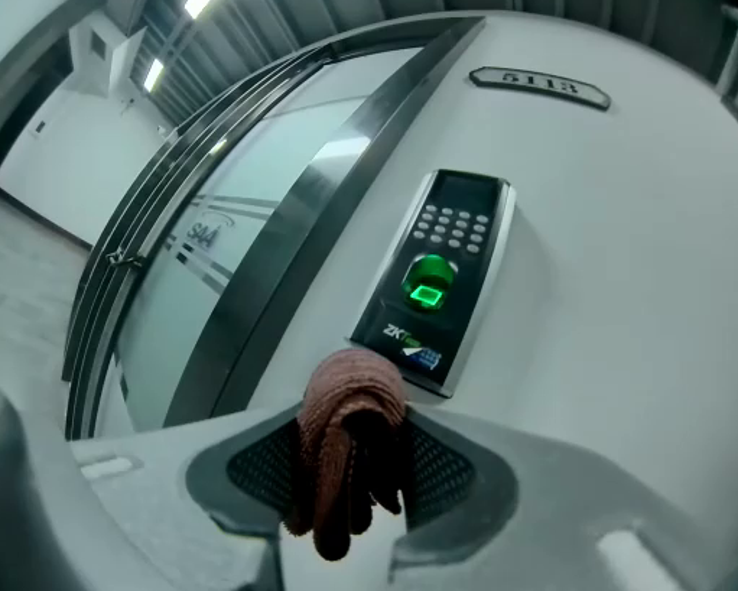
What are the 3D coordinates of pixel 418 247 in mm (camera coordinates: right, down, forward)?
(37, -36, 161)

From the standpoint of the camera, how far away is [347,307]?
0.203m

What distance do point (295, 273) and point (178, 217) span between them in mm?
775

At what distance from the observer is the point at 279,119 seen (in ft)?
2.064

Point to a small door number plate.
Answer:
(540, 85)

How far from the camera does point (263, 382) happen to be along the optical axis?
0.651 ft

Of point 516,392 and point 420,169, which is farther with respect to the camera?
point 420,169

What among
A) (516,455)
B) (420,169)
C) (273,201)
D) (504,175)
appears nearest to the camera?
(516,455)

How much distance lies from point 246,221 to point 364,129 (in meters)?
0.317

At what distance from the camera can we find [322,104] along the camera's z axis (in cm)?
55.3

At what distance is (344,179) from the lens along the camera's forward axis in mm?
216

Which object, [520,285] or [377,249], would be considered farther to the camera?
[377,249]

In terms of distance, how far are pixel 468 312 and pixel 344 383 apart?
9.2 centimetres

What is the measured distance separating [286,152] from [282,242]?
0.436 meters

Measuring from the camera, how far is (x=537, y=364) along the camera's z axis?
5.34 inches

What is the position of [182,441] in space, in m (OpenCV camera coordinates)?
(-0.054, 0.044, 0.044)

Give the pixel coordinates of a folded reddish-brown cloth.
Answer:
[347, 435]

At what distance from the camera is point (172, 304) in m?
0.412

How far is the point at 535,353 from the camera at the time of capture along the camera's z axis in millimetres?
139
